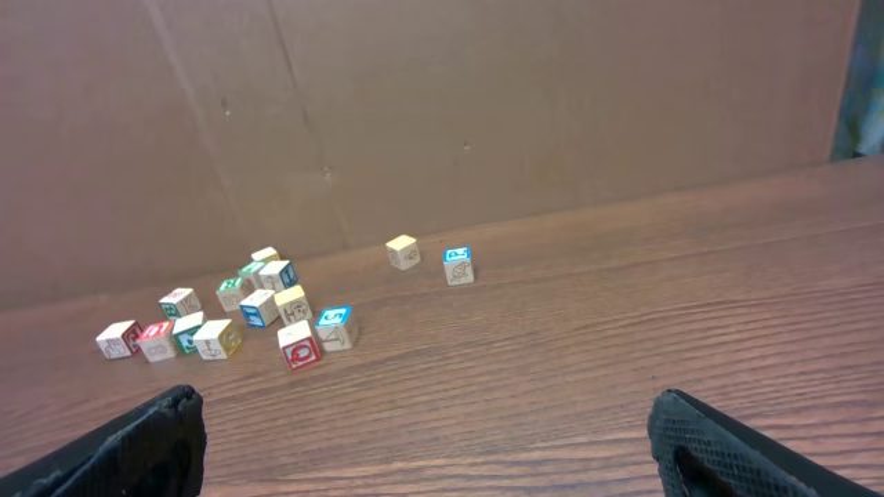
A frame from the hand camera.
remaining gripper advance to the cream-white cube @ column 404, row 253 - 416 millimetres
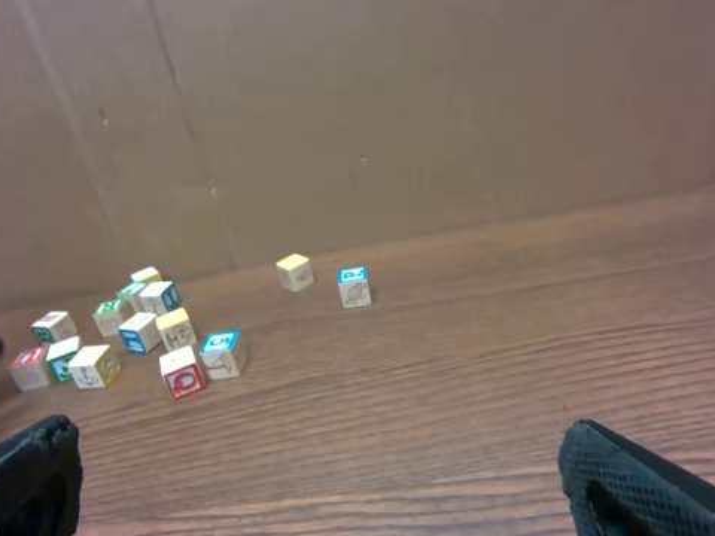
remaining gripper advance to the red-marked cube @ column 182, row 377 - 263 millimetres
